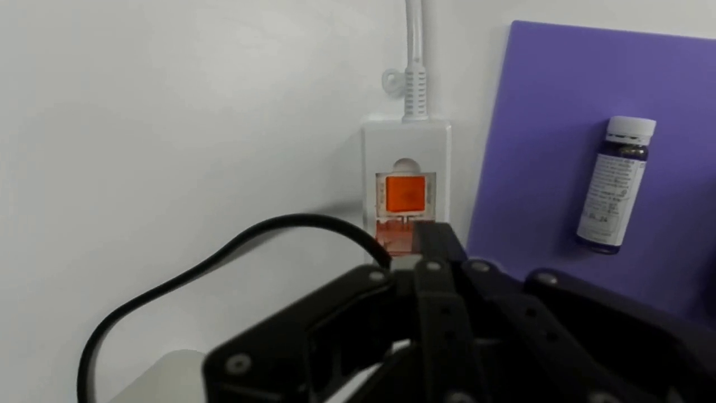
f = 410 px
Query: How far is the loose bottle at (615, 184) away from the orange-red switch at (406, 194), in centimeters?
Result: 11.7 cm
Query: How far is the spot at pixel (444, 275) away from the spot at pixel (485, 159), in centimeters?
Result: 15.0 cm
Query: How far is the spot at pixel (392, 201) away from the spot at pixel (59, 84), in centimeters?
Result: 23.3 cm
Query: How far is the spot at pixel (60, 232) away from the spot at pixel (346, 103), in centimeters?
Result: 22.7 cm
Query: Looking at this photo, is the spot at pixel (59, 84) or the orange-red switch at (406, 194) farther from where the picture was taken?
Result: the spot at pixel (59, 84)
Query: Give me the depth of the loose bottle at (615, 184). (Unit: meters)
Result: 0.229 m
